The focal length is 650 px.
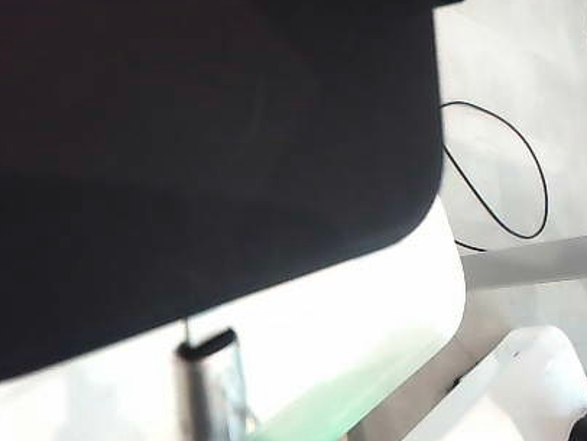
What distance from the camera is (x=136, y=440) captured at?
11.02 inches

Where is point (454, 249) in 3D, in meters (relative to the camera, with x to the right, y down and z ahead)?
(0.116, 0.021, 0.477)

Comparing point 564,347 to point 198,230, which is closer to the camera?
point 198,230

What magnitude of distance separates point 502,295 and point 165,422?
1.518 m

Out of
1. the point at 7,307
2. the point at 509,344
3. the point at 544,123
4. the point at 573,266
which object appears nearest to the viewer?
the point at 7,307

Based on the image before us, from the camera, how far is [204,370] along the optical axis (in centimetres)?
9.4

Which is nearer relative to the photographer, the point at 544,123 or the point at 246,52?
the point at 246,52

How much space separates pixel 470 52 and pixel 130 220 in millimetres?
1930

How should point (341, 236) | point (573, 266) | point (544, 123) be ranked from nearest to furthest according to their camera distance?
point (341, 236) → point (573, 266) → point (544, 123)

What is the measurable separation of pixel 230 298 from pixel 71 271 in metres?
0.020

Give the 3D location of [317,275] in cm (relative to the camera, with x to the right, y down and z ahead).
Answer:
(1.4, 3.2, 37.7)

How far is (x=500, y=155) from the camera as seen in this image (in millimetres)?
1885

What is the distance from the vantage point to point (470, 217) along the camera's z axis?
1.715m

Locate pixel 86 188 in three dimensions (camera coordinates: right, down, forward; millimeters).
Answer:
(-22, -3, 70)

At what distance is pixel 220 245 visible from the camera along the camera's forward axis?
0.261ft

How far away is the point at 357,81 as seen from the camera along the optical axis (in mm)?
90

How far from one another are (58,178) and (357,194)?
4.1 centimetres

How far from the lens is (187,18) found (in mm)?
75

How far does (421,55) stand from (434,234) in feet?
1.235

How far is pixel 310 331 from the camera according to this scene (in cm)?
36.5

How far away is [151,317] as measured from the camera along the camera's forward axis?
0.075 m

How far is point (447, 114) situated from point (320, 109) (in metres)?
1.715

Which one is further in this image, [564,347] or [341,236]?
[564,347]
